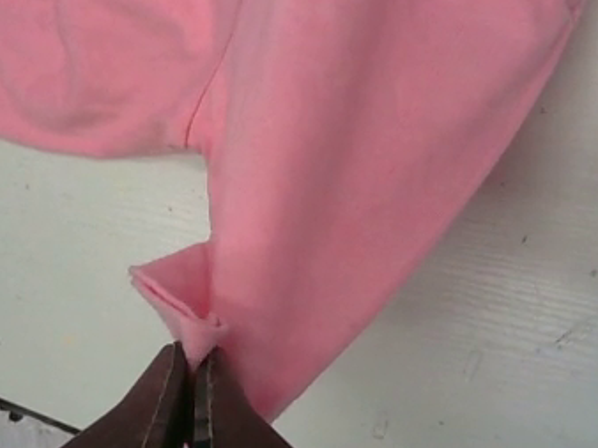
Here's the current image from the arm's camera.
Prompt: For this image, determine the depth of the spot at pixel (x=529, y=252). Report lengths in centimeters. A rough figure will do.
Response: About 25 cm.

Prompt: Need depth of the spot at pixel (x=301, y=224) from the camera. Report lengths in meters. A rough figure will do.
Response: Roughly 0.21 m.

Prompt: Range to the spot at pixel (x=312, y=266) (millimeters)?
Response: It's 210 mm away.

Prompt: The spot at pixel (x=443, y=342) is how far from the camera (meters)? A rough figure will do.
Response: Maybe 0.27 m.

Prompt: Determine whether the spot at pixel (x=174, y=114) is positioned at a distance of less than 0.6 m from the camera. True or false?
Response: True

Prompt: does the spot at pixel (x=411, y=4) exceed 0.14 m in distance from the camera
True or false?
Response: True

